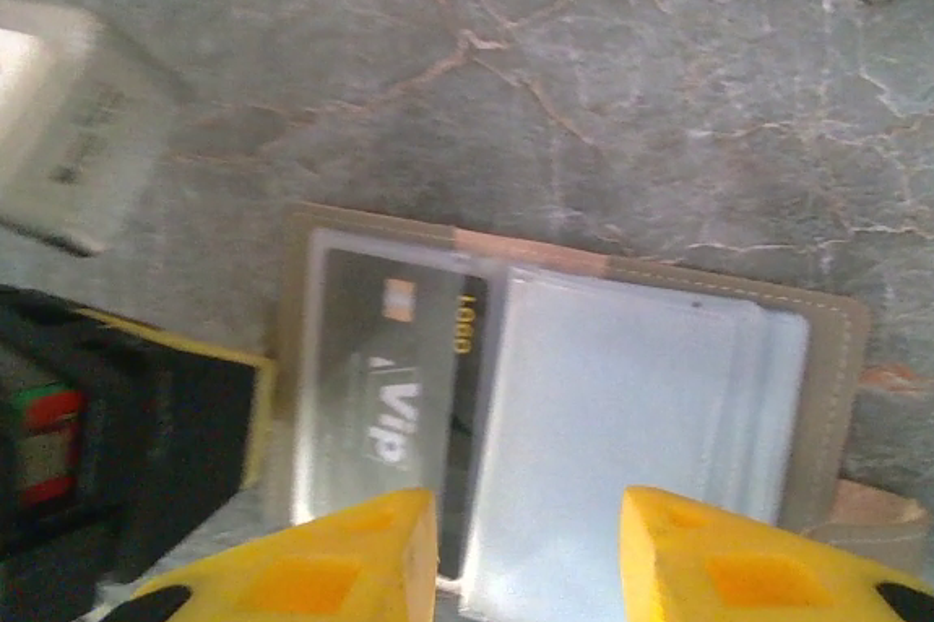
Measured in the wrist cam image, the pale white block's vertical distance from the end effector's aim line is 4.9 centimetres up.
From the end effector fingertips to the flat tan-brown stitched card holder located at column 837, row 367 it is 8.4 centimetres.
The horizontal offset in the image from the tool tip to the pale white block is 8.1 centimetres to the left.
